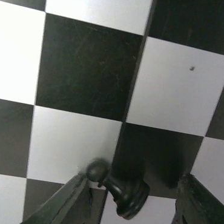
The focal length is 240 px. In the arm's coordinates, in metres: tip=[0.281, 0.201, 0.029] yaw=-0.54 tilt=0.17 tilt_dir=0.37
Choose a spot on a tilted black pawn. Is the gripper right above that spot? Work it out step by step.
Tilted black pawn: at (127, 194)
Spot straight below the gripper: (133, 186)
Gap right in the picture ≈ -0.003 m
Gap up in the picture ≈ -0.001 m
Picture right, in the arm's axes = (cos(yaw), sin(yaw)) = (cos(-0.54), sin(-0.54)) = (0.858, -0.514)
Picture up, in the arm's axes = (-sin(yaw), cos(yaw)) = (0.514, 0.858)
Move = gap right × picture right + gap up × picture up = -0.003 × (0.858, -0.514) + (-0.001) × (0.514, 0.858) = (-0.003, 0.001) m
Goal = tip + move = (0.281, 0.201) + (-0.003, 0.001) = (0.278, 0.202) m
Distance to move = √((-0.003)² + 0.001²) = 0.003 m
Lined up (within 0.02 m)? 0.003 < 0.02, so yes
